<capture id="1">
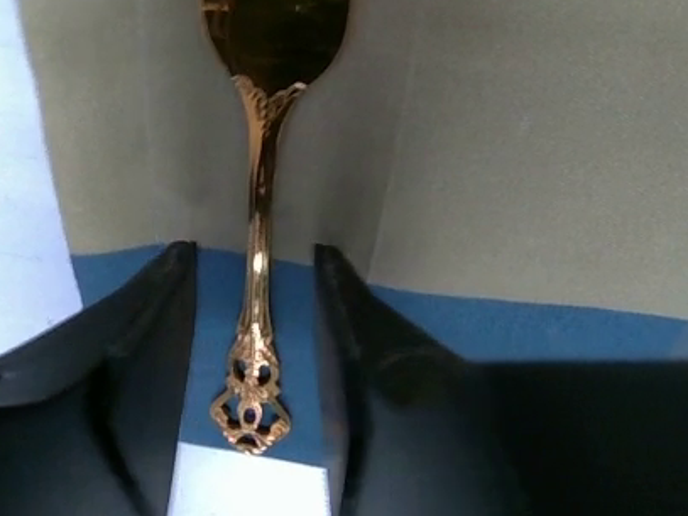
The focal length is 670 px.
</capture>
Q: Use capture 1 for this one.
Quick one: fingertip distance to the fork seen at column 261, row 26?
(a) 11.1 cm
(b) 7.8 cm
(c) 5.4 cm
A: (c) 5.4 cm
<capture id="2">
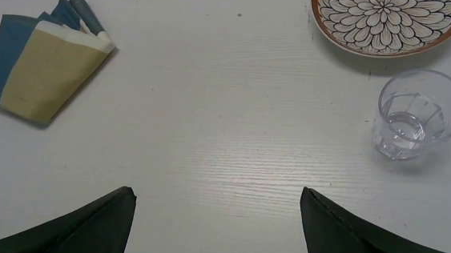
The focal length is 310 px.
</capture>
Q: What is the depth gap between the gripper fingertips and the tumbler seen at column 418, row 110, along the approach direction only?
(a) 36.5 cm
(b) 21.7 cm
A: (b) 21.7 cm
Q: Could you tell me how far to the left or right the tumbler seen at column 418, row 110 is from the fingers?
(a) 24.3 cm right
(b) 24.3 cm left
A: (a) 24.3 cm right
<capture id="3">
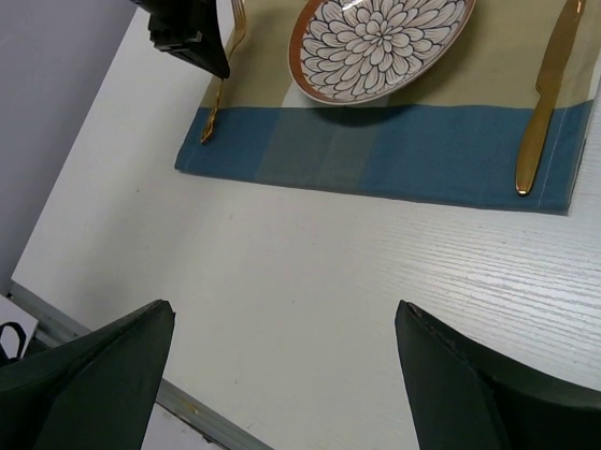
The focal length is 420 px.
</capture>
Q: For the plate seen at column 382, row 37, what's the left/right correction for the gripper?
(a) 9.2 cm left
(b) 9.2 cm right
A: (b) 9.2 cm right
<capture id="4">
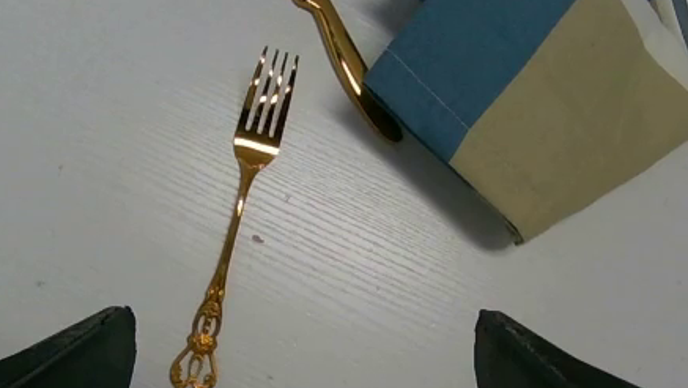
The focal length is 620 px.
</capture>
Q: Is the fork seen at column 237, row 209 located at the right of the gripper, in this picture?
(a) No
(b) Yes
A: (a) No
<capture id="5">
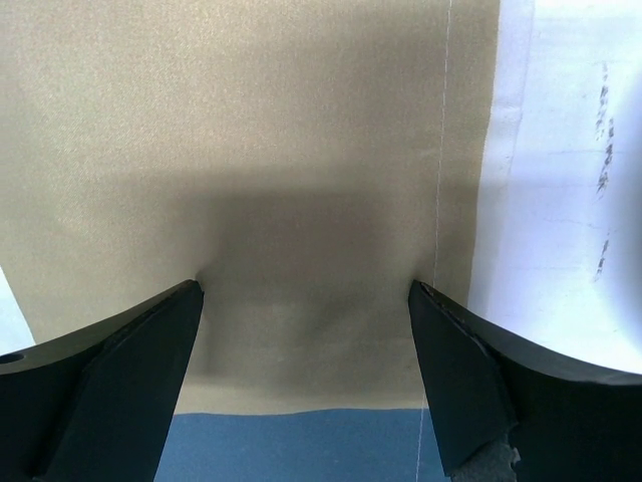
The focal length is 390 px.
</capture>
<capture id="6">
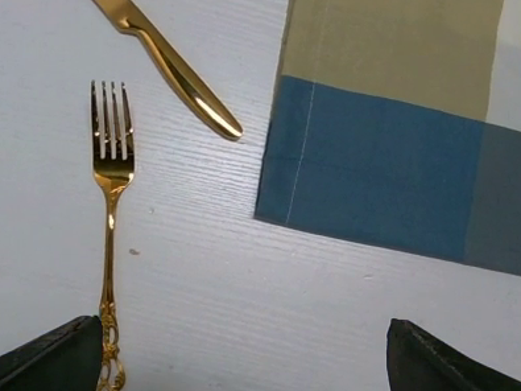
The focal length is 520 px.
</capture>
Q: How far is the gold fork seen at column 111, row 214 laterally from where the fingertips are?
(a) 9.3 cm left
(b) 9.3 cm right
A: (a) 9.3 cm left
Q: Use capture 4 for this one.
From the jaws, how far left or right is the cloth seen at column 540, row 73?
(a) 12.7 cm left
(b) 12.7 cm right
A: (b) 12.7 cm right
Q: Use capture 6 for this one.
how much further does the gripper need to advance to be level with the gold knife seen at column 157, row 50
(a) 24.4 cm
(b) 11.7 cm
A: (a) 24.4 cm
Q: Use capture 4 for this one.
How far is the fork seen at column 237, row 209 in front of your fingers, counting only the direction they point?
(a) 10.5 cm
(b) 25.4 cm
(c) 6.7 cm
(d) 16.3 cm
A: (d) 16.3 cm
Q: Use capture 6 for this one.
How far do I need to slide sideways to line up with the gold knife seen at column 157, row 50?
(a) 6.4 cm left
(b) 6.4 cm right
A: (a) 6.4 cm left
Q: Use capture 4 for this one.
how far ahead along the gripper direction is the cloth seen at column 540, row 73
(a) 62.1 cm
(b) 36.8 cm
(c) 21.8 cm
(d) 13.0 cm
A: (c) 21.8 cm
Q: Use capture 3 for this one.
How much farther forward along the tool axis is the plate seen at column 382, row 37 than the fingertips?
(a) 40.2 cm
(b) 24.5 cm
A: (a) 40.2 cm
